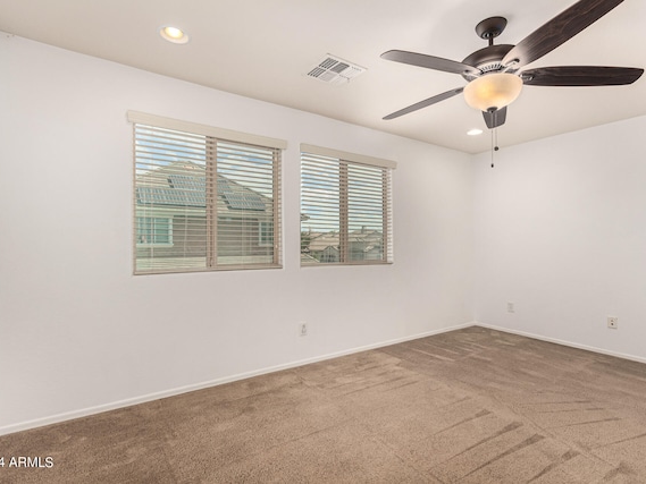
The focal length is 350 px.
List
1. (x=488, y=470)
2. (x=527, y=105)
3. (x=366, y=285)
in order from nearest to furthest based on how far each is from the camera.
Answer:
1. (x=488, y=470)
2. (x=527, y=105)
3. (x=366, y=285)

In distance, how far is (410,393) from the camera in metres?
2.68

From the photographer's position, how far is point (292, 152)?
3.36m

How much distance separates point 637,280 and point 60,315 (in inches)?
199

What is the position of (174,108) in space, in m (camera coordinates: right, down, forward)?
(-1.17, -1.06, 2.79)

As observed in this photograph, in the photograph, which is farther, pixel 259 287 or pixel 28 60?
pixel 259 287

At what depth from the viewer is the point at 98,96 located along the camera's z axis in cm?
251

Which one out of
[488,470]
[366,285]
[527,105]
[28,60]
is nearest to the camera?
[488,470]

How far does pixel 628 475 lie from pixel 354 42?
284 cm

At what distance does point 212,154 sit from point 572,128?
3.84 meters

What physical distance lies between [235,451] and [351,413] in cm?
81

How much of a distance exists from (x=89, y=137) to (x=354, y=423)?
8.72 ft

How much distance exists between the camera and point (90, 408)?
244 cm

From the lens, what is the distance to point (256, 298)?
10.3 ft

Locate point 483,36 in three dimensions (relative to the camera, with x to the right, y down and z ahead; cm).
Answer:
(96, -123, 203)

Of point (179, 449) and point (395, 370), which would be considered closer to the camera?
point (179, 449)

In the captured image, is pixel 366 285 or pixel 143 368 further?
pixel 366 285

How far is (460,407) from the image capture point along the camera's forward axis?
243 centimetres

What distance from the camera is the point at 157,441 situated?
6.88 ft

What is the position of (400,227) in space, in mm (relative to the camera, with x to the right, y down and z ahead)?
(943, -177, 4159)

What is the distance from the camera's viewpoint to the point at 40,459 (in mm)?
1952

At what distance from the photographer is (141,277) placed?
2640mm

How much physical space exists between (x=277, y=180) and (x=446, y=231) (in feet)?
8.31
